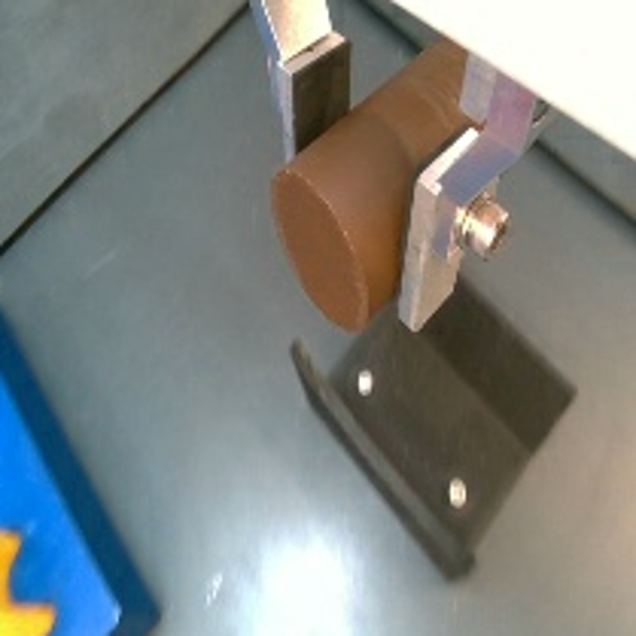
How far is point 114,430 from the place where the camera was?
330 mm

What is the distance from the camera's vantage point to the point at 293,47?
13.8cm

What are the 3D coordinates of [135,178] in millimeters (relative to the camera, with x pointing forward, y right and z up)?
(400, -150, 86)

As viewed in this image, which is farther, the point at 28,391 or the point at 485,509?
the point at 28,391

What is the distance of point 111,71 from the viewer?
1.314 ft

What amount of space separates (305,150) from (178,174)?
0.282 meters

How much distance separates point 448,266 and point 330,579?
0.200 metres

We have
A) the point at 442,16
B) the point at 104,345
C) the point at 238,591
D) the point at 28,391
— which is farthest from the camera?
the point at 104,345

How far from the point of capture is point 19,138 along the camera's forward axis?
0.380 metres

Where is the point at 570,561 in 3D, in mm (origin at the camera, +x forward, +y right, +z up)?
(265, 146, -106)

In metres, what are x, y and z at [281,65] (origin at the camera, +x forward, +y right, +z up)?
(0.137, -0.010, 0.054)

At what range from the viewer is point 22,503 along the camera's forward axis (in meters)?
0.268

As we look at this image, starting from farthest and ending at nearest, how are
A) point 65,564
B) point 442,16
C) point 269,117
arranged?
point 269,117 > point 65,564 > point 442,16

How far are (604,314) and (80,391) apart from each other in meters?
0.364

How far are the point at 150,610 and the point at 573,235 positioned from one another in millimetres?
333

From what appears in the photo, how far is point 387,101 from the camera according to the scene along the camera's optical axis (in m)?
0.145

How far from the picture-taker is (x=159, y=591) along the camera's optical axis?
291 mm

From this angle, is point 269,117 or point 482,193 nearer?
point 482,193

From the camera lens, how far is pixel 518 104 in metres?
0.100

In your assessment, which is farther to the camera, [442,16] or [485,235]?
[485,235]

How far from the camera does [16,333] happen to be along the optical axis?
36.6 centimetres

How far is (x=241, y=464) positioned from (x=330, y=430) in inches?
2.35

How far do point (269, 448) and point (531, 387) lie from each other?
0.539ft
